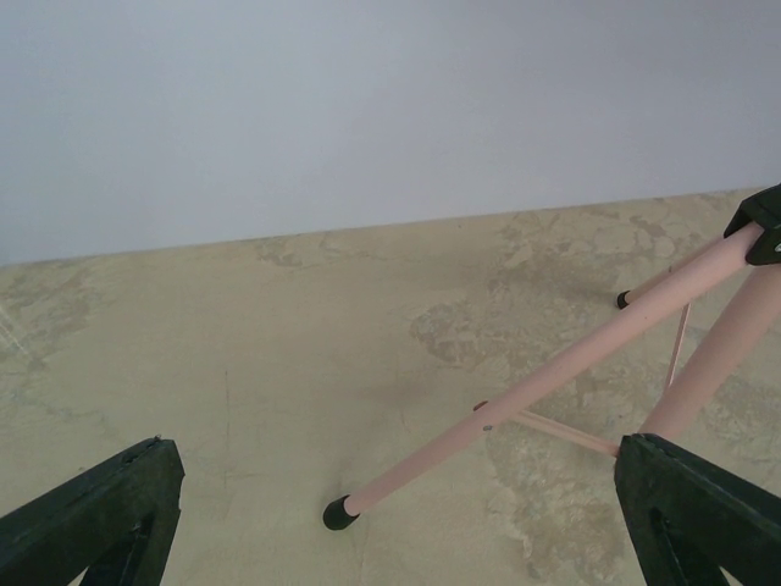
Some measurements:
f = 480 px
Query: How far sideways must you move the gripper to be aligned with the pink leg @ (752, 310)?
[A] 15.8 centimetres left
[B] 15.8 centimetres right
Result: B
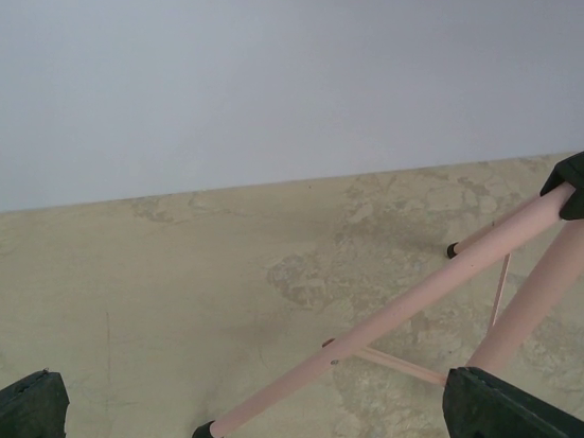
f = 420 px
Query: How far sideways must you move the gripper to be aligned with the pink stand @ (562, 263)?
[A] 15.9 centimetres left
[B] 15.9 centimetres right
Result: B
